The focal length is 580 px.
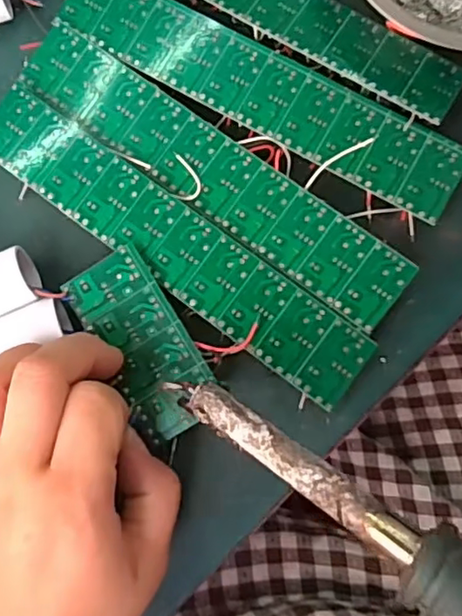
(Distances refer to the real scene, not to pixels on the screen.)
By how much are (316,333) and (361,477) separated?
0.620 ft

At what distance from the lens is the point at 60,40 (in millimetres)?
262

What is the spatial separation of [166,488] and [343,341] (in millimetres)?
97

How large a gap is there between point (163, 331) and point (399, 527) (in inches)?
4.65

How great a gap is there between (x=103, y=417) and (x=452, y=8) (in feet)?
0.843

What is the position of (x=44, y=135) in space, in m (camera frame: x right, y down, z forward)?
(-0.088, -0.081, 0.258)

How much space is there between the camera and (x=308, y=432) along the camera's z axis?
0.896 feet

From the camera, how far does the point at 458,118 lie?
28.1 centimetres

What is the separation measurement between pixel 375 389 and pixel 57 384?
0.142 metres

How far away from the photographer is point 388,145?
26.8 centimetres

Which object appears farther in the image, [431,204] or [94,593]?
[431,204]

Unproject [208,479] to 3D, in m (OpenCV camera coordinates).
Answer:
(-0.011, 0.077, 0.274)

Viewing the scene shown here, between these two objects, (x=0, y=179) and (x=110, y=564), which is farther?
(x=0, y=179)

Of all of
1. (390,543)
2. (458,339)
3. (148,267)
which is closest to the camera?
(390,543)

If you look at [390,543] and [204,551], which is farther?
[204,551]

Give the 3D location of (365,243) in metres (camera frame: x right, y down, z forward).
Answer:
(0.059, -0.029, 0.262)

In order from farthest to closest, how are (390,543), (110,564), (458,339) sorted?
(458,339) → (110,564) → (390,543)

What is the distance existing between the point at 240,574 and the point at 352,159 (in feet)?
0.855

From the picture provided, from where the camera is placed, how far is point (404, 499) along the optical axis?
1.318ft

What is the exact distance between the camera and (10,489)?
204 mm

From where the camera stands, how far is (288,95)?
266 mm

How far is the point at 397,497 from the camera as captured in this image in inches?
15.85

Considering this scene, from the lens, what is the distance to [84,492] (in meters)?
0.203
